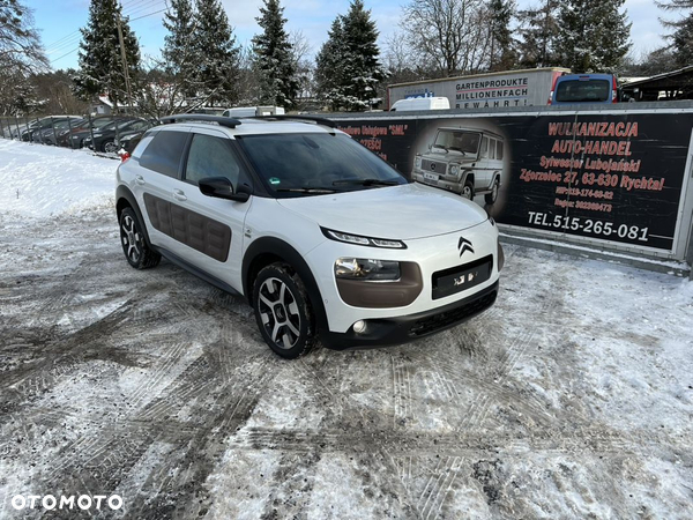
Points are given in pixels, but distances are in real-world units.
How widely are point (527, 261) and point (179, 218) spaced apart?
4219 millimetres

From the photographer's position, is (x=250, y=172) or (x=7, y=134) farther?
(x=7, y=134)

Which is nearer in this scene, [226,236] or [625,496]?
[625,496]

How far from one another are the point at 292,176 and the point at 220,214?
2.26 feet

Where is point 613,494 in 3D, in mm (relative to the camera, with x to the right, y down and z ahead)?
(1327, 1161, 2354)

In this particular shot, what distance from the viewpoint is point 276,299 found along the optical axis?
352 cm

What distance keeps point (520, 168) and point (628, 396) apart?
410 centimetres

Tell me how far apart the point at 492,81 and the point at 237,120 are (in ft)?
55.1

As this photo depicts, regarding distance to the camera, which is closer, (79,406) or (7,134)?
(79,406)

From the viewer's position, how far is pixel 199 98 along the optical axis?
744 inches

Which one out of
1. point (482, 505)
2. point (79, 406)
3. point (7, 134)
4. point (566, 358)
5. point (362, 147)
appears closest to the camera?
point (482, 505)

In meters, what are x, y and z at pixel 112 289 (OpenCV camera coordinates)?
(-2.56, 0.32, 5.19)

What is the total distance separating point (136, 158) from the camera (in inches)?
216

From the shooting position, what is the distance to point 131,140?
1873 cm

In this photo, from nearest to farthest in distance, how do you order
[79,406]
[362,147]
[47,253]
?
1. [79,406]
2. [362,147]
3. [47,253]

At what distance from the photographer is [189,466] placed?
2.54m

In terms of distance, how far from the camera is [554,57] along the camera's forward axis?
39.1 metres

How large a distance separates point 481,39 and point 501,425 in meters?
42.0

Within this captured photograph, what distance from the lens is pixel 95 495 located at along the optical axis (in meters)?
2.35

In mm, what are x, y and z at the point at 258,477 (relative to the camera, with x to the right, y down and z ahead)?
(-458, 1128, 2457)

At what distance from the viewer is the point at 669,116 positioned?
16.9ft

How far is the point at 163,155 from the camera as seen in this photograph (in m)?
4.96

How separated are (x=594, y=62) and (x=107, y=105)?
70.1 meters
